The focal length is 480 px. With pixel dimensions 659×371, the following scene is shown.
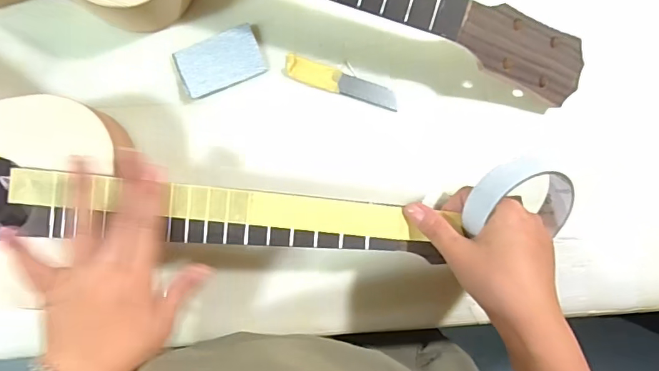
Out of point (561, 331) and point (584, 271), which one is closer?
point (561, 331)

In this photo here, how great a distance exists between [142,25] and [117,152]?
109mm

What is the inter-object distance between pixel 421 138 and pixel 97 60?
282mm

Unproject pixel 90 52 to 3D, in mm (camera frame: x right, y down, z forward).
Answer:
(-199, -111, 400)

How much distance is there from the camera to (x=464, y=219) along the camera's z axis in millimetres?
358

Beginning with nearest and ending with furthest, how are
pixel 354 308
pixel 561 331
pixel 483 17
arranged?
pixel 561 331, pixel 483 17, pixel 354 308

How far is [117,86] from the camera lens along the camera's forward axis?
0.402 meters

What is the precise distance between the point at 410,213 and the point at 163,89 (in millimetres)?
229

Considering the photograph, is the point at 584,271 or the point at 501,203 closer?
the point at 501,203

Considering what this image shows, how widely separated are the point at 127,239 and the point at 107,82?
0.154 m

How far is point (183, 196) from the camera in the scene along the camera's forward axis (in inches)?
13.54

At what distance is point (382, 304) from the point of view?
42.3cm

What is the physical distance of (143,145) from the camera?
1.321ft

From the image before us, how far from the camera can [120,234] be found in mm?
323

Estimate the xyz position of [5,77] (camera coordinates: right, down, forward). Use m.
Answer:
(-0.267, -0.089, 0.396)

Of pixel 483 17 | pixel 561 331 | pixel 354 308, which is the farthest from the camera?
pixel 354 308

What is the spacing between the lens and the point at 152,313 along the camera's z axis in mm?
321

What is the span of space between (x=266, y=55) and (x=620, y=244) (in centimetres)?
36.0

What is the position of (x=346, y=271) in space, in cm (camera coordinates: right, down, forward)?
(1.5, 7.3, 41.4)

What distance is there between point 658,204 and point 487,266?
236 millimetres

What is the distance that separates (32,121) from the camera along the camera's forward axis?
1.109 feet

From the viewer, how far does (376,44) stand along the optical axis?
41.3 cm

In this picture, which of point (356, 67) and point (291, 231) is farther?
point (356, 67)
